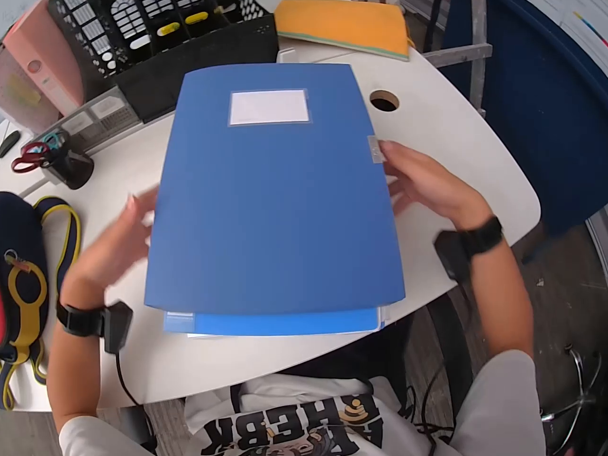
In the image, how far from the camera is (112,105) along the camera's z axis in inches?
16.31

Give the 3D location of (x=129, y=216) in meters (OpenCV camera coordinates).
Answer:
(-0.165, -0.010, 0.241)

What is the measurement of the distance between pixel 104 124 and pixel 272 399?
1.898 ft

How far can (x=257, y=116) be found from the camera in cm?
30.2

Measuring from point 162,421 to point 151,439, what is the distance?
80.4cm

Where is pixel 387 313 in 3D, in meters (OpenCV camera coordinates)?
(0.096, 0.094, 0.307)

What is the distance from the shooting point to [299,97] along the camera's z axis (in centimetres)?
32.1

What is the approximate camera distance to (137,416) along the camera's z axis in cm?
34.9

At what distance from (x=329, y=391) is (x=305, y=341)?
86mm

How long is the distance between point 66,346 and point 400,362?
1.972 feet

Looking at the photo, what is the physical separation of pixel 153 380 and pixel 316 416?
0.749ft

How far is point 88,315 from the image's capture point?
0.26 metres

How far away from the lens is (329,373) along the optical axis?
45.2 centimetres

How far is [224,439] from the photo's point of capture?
0.31 metres

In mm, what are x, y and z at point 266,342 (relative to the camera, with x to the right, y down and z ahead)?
(-44, 147, 352)

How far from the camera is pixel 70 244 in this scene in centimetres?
39.6

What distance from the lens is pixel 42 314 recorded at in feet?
1.10

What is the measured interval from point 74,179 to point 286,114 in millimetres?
441
